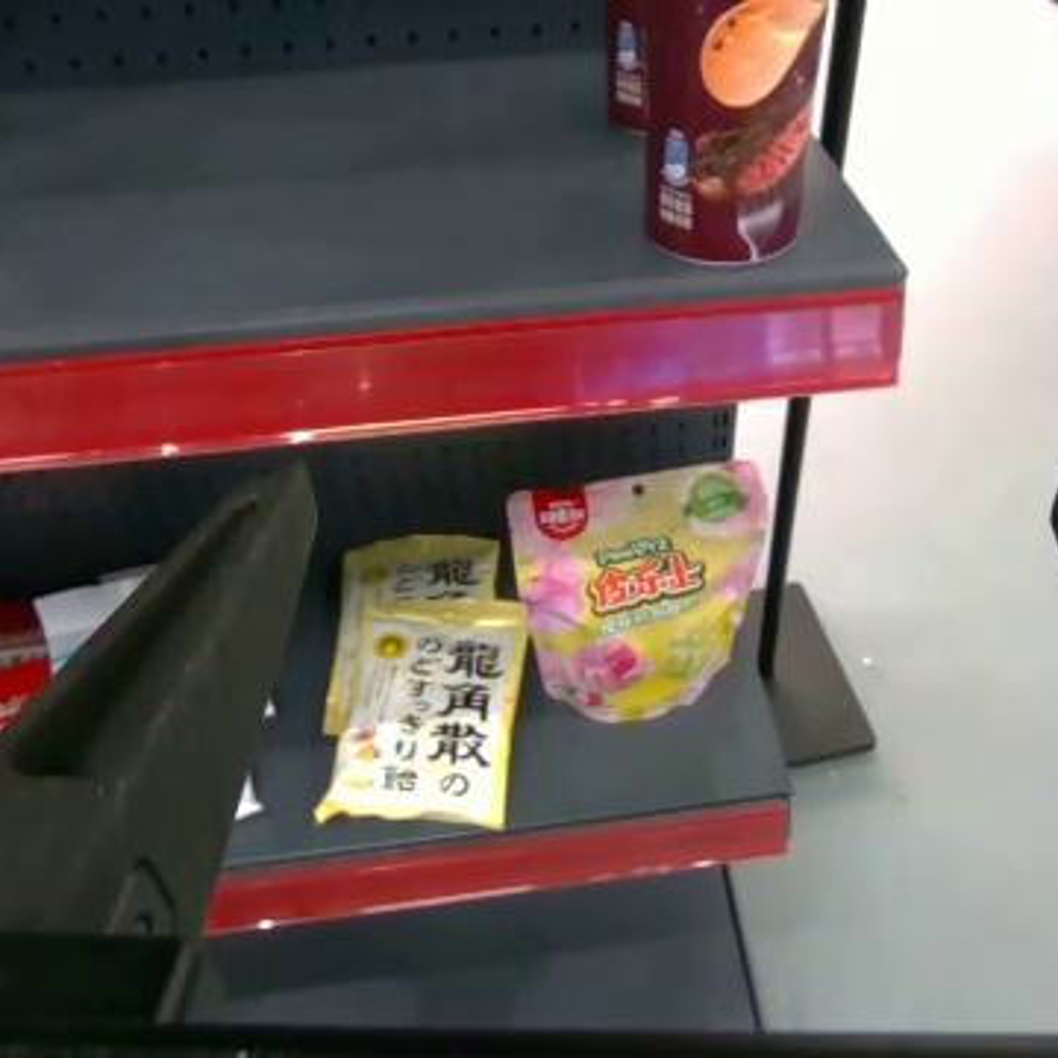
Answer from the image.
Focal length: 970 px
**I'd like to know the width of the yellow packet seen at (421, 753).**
119 mm

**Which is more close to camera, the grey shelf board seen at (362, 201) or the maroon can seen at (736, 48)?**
the maroon can

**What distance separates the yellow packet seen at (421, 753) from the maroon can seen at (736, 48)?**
526 mm

